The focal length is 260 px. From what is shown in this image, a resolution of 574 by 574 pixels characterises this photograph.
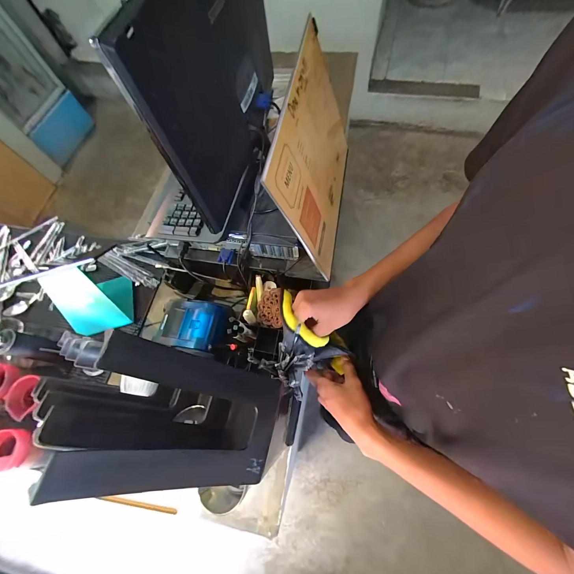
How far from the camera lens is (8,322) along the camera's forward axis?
68.4cm

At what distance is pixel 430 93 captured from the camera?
2006 millimetres

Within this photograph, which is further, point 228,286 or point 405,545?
point 405,545

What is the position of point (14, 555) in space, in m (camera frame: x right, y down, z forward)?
(-1.304, 1.285, 1.265)

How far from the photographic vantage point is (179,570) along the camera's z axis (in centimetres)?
124.5

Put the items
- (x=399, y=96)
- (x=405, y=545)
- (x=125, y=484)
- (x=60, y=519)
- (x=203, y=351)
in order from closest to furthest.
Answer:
(x=125, y=484), (x=203, y=351), (x=405, y=545), (x=60, y=519), (x=399, y=96)

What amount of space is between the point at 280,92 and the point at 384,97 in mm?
1398

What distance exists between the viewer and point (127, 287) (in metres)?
0.718

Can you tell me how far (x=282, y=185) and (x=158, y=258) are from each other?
545 mm

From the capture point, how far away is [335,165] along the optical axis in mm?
1647

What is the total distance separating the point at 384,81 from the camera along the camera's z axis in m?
1.948

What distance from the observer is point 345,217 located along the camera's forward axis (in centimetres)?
194.2

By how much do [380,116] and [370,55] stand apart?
1.311 ft

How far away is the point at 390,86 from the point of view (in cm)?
200.8

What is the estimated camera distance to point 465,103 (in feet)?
6.328

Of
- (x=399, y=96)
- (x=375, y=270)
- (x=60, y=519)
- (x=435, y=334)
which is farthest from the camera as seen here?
(x=399, y=96)

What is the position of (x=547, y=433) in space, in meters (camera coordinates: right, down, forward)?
(0.161, 0.090, 0.163)

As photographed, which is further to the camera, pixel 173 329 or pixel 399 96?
pixel 399 96

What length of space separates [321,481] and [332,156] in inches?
68.96

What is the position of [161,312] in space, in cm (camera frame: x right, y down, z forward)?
(-34.2, 7.0, 71.7)

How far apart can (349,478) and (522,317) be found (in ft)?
4.716

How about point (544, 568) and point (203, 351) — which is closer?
point (544, 568)

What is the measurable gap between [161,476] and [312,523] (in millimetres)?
1377
